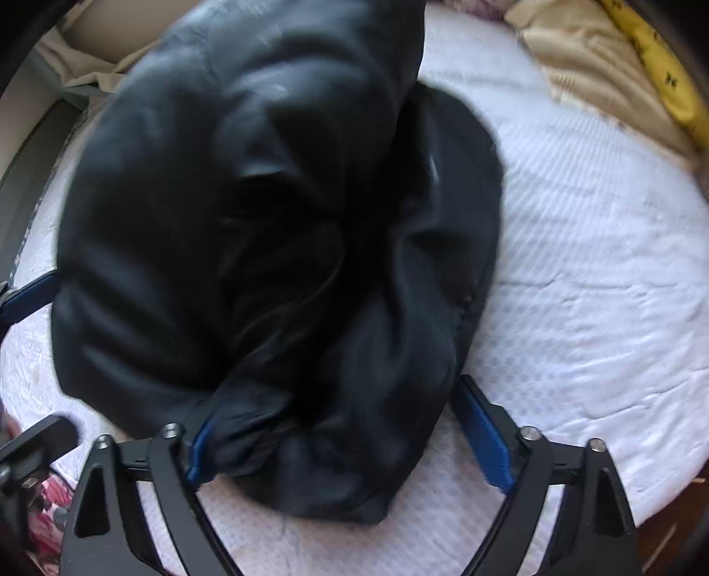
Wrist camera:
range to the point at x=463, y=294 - 10 centimeters
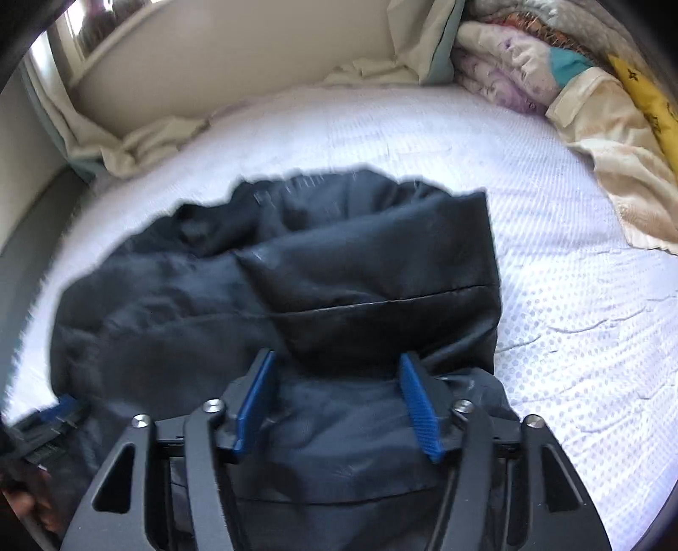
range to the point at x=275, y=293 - 12 centimeters
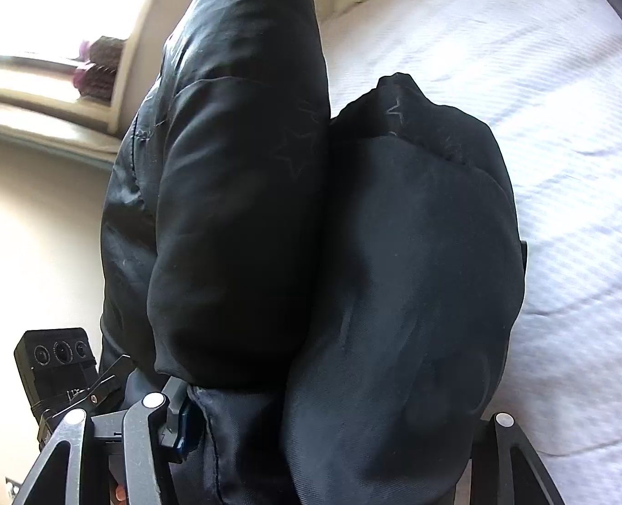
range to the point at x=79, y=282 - 91 centimeters
